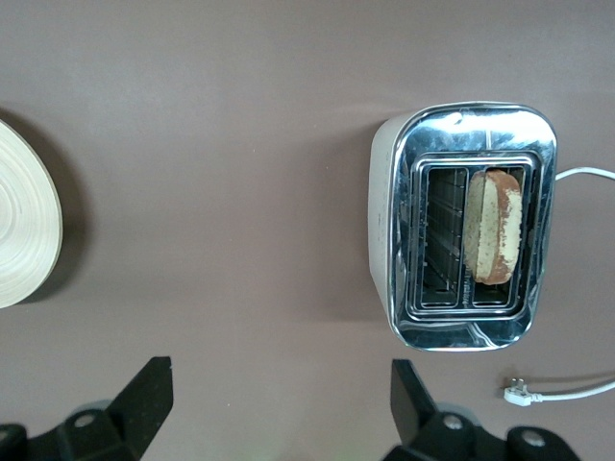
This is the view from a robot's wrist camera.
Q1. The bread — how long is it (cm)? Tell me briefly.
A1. I make the bread about 10.2 cm.

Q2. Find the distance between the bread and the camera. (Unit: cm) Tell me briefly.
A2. Estimated at 31.7 cm.

